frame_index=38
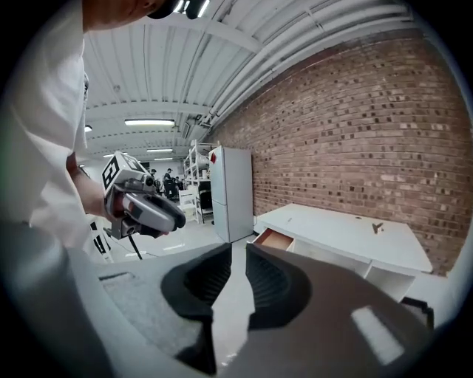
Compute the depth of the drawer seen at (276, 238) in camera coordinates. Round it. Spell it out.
Ninety-four centimetres
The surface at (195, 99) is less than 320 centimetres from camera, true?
Yep
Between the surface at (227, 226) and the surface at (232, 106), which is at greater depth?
The surface at (232, 106)
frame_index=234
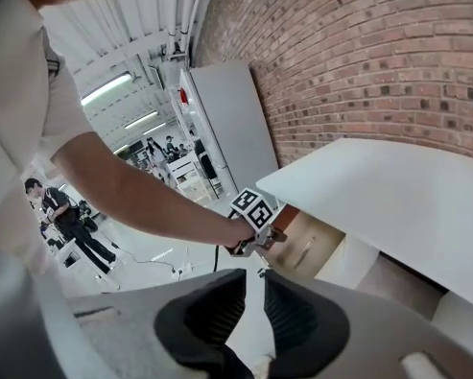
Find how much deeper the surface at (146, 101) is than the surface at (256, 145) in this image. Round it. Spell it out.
Two hundred forty-six centimetres
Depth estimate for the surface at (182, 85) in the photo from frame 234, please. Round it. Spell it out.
One hundred eight centimetres
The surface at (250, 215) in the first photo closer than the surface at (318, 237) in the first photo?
Nope
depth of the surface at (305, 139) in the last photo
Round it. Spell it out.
One hundred centimetres
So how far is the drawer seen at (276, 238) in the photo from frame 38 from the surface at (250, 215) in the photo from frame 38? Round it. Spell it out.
Ninety-seven centimetres
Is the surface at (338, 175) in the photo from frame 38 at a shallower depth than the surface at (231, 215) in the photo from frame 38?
Yep
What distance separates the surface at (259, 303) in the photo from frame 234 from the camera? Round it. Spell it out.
Seventy-three centimetres
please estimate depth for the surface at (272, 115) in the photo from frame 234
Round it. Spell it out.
One hundred twenty-two centimetres
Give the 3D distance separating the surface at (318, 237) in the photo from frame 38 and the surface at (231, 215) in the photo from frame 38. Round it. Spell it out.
One hundred twenty-six centimetres
